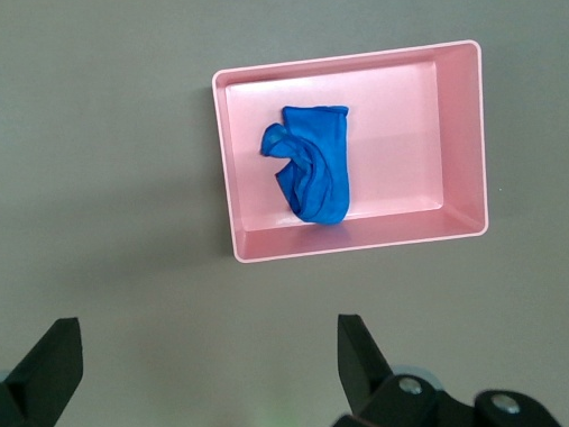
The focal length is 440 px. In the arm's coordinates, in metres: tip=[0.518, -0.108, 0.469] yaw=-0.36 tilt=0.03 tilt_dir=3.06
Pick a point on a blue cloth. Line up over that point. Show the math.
Blue cloth: pixel (309, 138)
Spot straight below the gripper: (238, 166)
Offset right in the image ≈ 0.096 m
Offset up in the image ≈ 0.041 m
Image right, in the arm's axes = (cos(yaw), sin(yaw)) = (cos(-0.36), sin(-0.36)) = (0.936, -0.352)
Image up, in the arm's axes = (-sin(yaw), cos(yaw)) = (0.352, 0.936)
Move = offset right · image right + offset up · image up = 0.096 · (0.936, -0.352) + 0.041 · (0.352, 0.936) = (0.104, 0.005) m
Target = tip + move = (0.518, -0.108) + (0.104, 0.005) = (0.622, -0.103) m
Distance to move = √(0.104² + 0.005²) = 0.104 m
Lined up before the move (within 0.02 m)? 0.104 ≥ 0.02, so no
